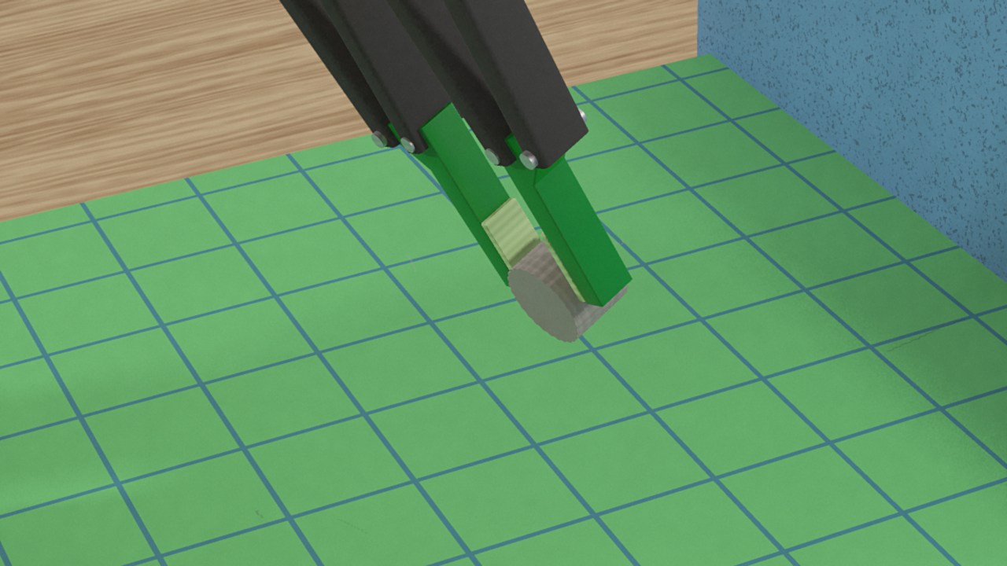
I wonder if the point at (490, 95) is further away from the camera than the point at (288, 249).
Nope

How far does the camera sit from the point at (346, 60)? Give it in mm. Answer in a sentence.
The point at (346, 60) appears at a camera distance of 595 mm.

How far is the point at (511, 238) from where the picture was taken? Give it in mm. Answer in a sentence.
The camera is separated from the point at (511, 238) by 603 mm.

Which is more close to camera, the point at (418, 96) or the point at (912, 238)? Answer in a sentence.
Of the point at (418, 96) and the point at (912, 238), the one in front from the camera's view is the point at (418, 96).

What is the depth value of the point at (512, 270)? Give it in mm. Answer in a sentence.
In camera coordinates, the point at (512, 270) has a depth of 595 mm.

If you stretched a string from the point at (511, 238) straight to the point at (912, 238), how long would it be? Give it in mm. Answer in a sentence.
A straight line from the point at (511, 238) to the point at (912, 238) would be 362 mm long.

